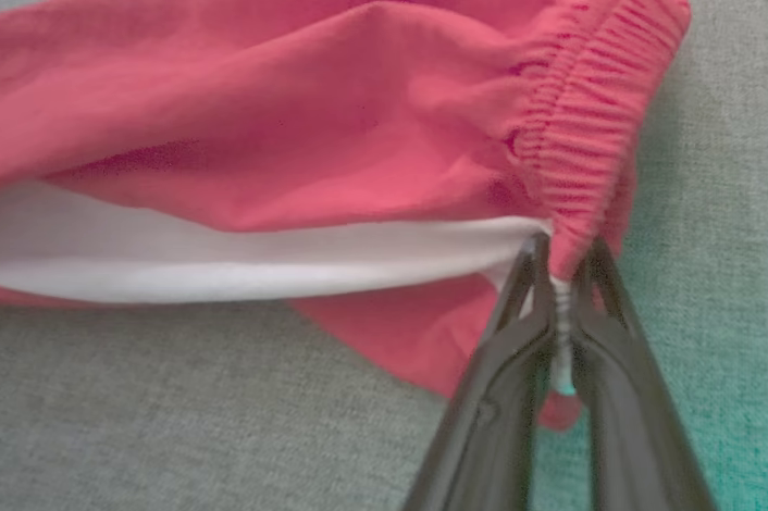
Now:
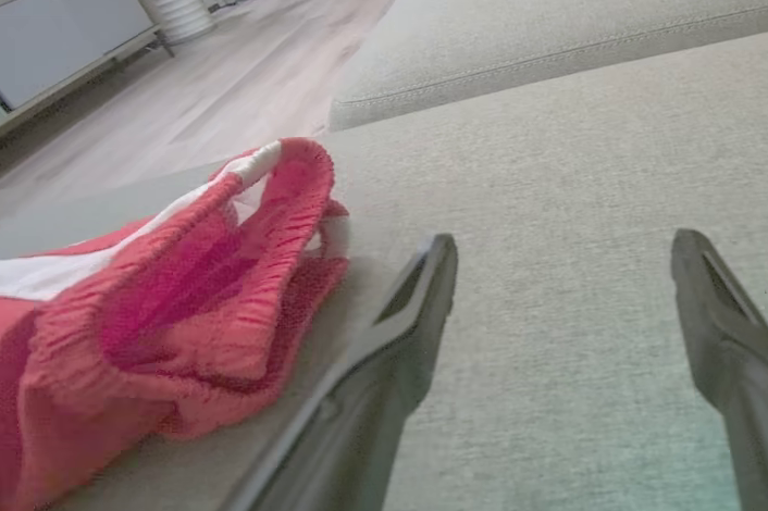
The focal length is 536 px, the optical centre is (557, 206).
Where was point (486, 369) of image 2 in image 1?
hidden
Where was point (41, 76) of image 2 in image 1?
out of view
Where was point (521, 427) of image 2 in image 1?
hidden
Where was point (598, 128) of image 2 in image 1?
out of view
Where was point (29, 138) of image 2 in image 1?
out of view
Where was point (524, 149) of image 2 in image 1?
out of view
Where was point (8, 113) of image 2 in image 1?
out of view
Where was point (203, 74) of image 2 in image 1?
out of view
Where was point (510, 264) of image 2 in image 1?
out of view
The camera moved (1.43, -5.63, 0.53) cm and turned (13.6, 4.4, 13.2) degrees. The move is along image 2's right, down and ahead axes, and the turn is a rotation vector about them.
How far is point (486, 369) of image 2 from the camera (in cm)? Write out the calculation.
In image 1: hidden, so can't triangulate
Depth ≈ 16.8 cm
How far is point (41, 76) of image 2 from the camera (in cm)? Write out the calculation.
In image 1: out of view, so can't triangulate
Depth ≈ 193.4 cm
